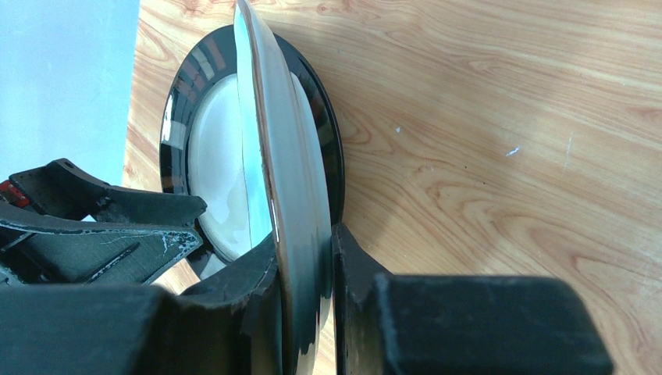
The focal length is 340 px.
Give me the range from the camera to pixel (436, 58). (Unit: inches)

It's about 7.3 in away.

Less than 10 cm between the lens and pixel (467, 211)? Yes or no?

No.

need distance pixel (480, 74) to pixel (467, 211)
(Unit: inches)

Close to 2.8 in.

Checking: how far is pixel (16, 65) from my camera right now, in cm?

Its depth is about 37.0 cm.

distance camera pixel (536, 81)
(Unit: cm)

Approximately 15.7 cm.

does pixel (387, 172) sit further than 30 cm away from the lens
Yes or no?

No.

